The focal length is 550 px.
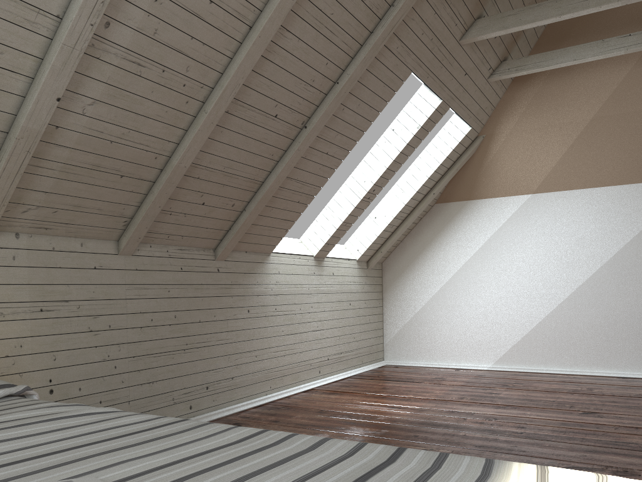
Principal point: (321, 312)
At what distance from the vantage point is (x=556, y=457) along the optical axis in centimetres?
201

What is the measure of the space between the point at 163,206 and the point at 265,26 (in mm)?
789

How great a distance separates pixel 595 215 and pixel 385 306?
5.57ft

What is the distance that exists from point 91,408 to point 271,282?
2434 millimetres

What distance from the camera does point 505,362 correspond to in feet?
13.6

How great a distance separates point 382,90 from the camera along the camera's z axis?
2689 millimetres

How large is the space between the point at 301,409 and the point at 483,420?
36.8 inches

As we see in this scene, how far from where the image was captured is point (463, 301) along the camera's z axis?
428cm

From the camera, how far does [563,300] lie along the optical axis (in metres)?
3.92

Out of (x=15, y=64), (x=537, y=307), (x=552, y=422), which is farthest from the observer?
(x=537, y=307)

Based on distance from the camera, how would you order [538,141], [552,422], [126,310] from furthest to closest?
[538,141] > [552,422] > [126,310]

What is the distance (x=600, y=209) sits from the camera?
12.4 feet

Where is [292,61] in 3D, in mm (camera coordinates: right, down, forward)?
(-111, -973, 2141)

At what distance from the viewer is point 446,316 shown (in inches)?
171

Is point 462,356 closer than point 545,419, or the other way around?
point 545,419

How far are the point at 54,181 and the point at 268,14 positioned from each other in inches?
35.8

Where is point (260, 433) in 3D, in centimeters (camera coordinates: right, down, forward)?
(-7, 15, 68)

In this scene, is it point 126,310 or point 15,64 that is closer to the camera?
point 15,64

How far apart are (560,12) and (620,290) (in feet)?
6.38

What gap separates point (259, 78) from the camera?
2.09 meters

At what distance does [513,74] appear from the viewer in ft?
10.7

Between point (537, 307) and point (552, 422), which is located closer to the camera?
point (552, 422)

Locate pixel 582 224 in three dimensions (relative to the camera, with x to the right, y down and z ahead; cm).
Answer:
(182, -61, 384)
